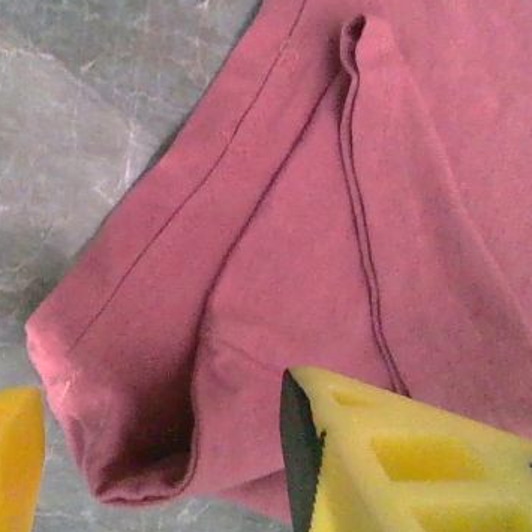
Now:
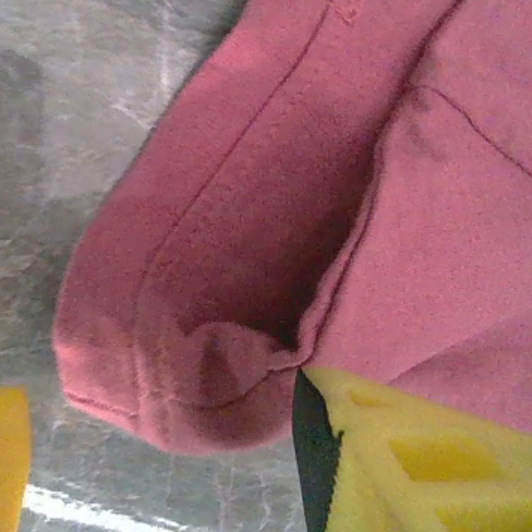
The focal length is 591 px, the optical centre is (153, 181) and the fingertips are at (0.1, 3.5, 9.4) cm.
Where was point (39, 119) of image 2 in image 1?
[45, 192]
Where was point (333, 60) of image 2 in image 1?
[230, 179]
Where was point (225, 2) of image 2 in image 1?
[170, 129]
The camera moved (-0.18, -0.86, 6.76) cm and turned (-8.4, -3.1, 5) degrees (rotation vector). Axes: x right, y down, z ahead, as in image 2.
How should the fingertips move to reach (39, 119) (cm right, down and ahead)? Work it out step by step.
In image 1: (45, 192)
Lens distortion: small
Without the rotation = (45, 192) rotated by (8.4, 3.1, -5) degrees = (75, 113)
Shift in x = 75 - 39 = 36 px
Pixels from centre = 75 - 153 = -78 px
Depth = (focal length × move right - pixels from centre × move ahead) / shift = (591 × (-0.18) - (-78) × 6.76) / 36 = (-106.38 - (-527.28)) / 36 = 420.9 / 36 = 11.7 cm
Right of the camera = (x - centre x) × depth / focal length = (39 - 153) × 11.7 / 591 = -2.3 cm
Down from the camera = (y - centre y) × depth / focal length = (119 - 181) × 11.7 / 591 = -1.2 cm
From the fingertips = (right, down, depth) - fingertips = (-2.3, -1.2, 11.7) - (0.1, 3.5, 9.4) = (-2.4, -4.7, 2.3) cm
Between the fingers? no
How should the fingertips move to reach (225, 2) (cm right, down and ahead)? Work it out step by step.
In image 1: (170, 129)
Lens distortion: small
Without the rotation = (170, 129) rotated by (8.4, 3.1, -5) degrees = (194, 37)
Shift in y = 37 - 2 = 35 px
Pixels from centre = 37 - 181 = -144 px
Depth = (focal length × move down - pixels from centre × move ahead) / shift = (591 × (-0.86) - (-144) × 6.76) / 35 = (-508.26 - (-973.44)) / 35 = 465.18 / 35 = 13.3 cm
Right of the camera = (x - centre x) × depth / focal length = (225 - 153) × 13.3 / 591 = 1.6 cm
Down from the camera = (y - centre y) × depth / focal length = (2 - 181) × 13.3 / 591 = -4.0 cm
From the fingertips = (right, down, depth) - fingertips = (1.6, -4.0, 13.3) - (0.1, 3.5, 9.4) = (1.5, -7.5, 3.9) cm
Between the fingers? no
